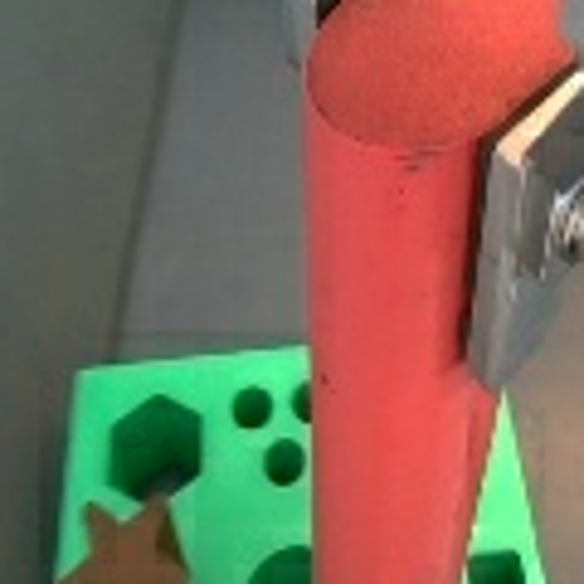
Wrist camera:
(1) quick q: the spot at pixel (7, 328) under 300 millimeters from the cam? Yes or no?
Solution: no
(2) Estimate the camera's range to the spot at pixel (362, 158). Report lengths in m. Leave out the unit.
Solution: 0.126
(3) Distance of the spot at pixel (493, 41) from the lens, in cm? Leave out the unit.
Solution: 13.6
